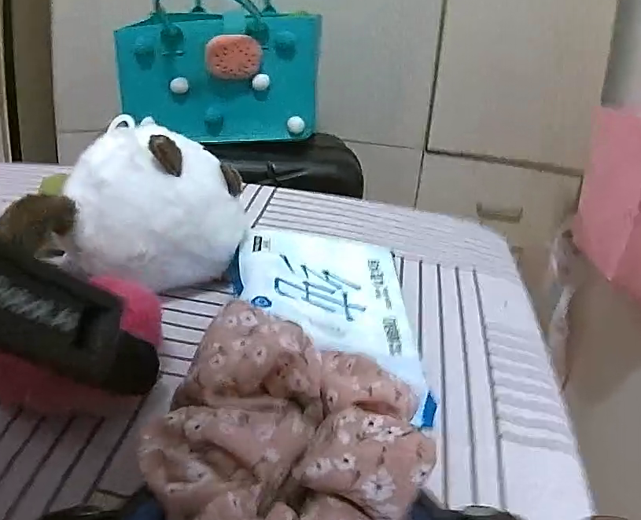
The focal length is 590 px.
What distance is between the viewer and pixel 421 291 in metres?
0.278

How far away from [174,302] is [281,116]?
66.2 centimetres

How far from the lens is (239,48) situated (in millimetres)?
784

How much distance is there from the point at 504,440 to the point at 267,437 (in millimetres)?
98

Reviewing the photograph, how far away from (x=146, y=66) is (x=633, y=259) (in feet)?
2.467

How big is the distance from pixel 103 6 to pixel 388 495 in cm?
101.5

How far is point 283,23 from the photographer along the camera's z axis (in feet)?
2.615

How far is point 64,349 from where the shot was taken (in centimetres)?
9.5

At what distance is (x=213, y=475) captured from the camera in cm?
12.1

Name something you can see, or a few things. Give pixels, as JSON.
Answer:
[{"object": "red pompom", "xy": [130, 313]}]

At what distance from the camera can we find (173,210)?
0.219 metres

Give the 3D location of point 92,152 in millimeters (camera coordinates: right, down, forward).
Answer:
(-91, -46, 223)

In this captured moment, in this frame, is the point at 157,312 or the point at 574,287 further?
the point at 574,287

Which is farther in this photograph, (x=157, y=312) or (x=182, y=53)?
(x=182, y=53)

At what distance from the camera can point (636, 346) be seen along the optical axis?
0.844 meters

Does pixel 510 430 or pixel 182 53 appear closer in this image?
pixel 510 430

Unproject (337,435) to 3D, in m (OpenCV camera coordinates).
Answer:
(0.004, 0.039, 0.126)

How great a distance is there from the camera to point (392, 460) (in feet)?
0.406
